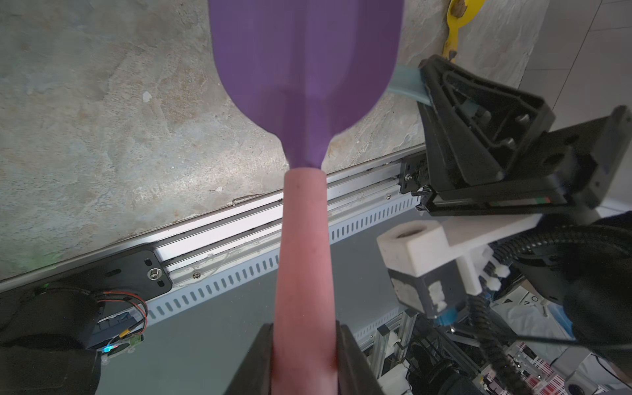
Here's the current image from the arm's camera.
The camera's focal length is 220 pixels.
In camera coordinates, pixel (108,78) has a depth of 19 centimeters.
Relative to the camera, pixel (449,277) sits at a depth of 13 centimeters.
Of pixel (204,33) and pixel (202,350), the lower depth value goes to pixel (204,33).
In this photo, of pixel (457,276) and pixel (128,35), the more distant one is pixel (128,35).
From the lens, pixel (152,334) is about 32 centimeters away.
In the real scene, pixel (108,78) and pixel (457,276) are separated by 30 centimeters, point to point.
